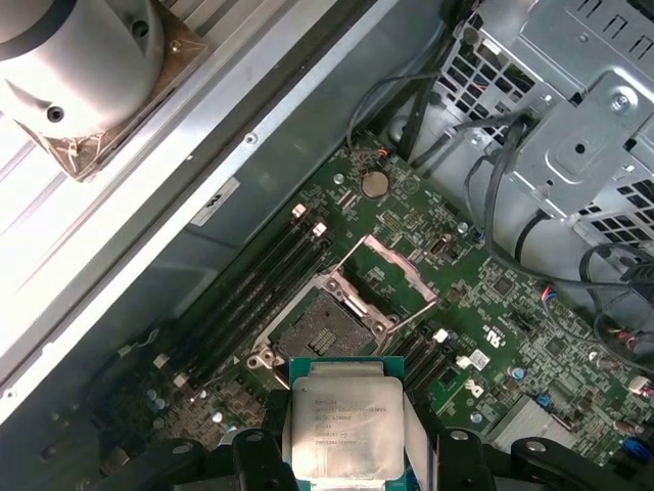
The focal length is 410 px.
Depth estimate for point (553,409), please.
29.5 cm.
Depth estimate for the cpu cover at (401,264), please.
30.5 cm.
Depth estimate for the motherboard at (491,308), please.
30.2 cm.
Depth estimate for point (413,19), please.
23.9 cm.
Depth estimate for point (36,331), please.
15.9 cm.
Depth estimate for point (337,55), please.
16.4 cm.
